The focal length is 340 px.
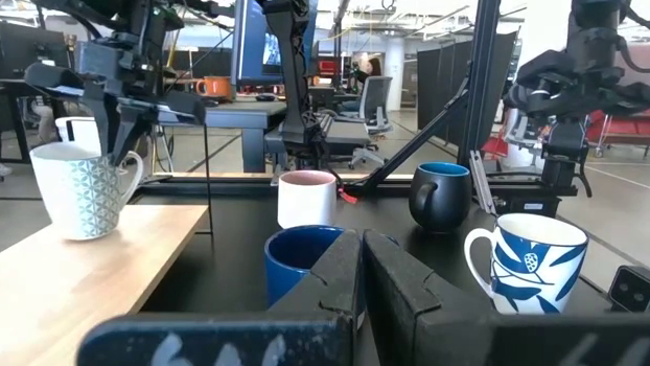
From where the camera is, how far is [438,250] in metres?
0.530

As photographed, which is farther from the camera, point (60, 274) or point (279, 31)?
point (279, 31)

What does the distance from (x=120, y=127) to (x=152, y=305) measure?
21.6cm

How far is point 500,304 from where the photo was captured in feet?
1.180

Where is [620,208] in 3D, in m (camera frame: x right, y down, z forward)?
(2.623, 0.228, 2.935)

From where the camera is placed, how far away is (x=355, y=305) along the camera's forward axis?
0.067 m

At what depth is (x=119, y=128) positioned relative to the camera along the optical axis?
0.408m

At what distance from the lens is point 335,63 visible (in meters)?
4.062

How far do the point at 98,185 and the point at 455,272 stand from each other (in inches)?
18.89

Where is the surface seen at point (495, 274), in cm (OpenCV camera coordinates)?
(17.9, 9.6, 34.9)

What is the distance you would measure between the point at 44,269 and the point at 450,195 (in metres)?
0.547

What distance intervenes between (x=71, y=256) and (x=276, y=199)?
394 mm

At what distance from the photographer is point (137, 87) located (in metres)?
0.399

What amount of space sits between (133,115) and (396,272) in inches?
16.61

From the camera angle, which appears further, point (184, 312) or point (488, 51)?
point (488, 51)

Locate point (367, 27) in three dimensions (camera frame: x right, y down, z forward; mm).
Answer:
(555, -2031, 4415)

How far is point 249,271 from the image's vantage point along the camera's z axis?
0.470 metres

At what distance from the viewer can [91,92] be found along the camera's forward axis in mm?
388

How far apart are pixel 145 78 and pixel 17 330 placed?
11.04 inches

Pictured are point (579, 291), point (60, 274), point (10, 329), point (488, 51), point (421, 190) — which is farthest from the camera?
point (488, 51)

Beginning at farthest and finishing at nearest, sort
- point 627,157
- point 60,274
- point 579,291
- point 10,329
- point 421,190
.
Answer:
point 627,157 → point 421,190 → point 579,291 → point 60,274 → point 10,329

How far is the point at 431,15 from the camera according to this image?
4.338 m

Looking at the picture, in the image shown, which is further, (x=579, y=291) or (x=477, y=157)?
(x=477, y=157)
